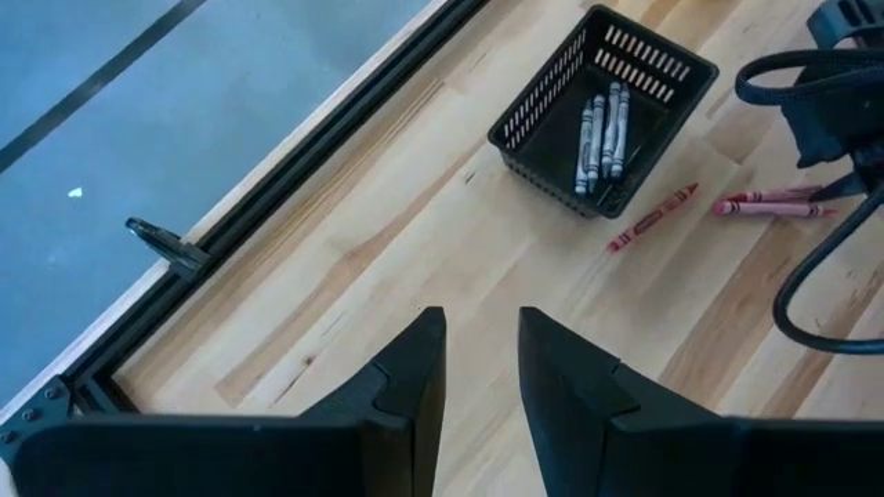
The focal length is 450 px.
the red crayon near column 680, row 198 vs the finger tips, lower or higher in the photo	Higher.
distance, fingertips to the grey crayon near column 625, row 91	35.0 centimetres.
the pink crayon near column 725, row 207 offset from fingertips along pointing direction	25.1 centimetres.
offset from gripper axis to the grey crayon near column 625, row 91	Right by 14.5 centimetres, up by 5.5 centimetres.
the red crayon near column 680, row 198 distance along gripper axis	25.8 centimetres.
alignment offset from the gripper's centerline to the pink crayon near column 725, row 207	Right by 21.4 centimetres, down by 3.2 centimetres.
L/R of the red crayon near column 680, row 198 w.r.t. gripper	Right.
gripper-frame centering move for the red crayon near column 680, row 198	Right by 18.0 centimetres, down by 2.6 centimetres.
